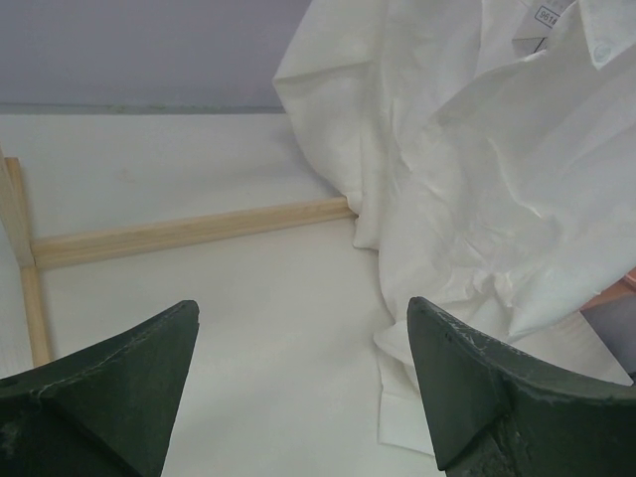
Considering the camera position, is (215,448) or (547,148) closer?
(547,148)

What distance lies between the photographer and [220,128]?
63.5cm

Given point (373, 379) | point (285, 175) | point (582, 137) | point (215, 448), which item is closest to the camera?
point (582, 137)

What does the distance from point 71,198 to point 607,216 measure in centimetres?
55.4

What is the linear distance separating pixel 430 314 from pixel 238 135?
58.6cm

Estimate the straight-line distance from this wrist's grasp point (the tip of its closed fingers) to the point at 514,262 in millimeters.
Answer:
283

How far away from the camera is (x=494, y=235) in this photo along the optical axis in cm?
38.1

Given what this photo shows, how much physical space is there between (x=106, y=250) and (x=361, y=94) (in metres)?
0.36

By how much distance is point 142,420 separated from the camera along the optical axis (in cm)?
10.0

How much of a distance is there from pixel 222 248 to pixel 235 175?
13.8cm

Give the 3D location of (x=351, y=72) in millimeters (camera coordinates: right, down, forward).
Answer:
(35, -213, 483)

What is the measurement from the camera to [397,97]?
453 millimetres

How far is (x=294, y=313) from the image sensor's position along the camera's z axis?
0.50 m

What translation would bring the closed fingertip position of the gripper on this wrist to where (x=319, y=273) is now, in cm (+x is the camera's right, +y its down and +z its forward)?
(0.3, 2.0, 40.2)

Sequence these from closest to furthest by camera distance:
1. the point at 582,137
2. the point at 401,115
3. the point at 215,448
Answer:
the point at 582,137 < the point at 215,448 < the point at 401,115

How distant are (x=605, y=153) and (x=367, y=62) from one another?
0.28 meters

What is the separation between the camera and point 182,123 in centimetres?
60.6

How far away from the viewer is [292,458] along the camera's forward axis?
0.40 meters

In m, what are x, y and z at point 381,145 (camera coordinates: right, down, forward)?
(0.076, -0.126, 0.505)

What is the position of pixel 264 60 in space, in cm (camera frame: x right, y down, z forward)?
(-9.7, -30.4, 64.3)

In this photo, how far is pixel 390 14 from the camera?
1.359ft

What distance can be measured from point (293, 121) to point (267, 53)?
0.17 m

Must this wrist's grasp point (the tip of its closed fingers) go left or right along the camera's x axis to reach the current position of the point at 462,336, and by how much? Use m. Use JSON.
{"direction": "right", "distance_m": 0.045}

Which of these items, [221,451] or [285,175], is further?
[285,175]

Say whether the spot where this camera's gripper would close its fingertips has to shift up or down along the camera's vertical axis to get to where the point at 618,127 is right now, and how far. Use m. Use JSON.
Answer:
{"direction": "up", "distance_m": 0.110}

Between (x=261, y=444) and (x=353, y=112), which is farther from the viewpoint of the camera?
(x=353, y=112)

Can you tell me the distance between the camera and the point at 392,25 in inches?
16.42
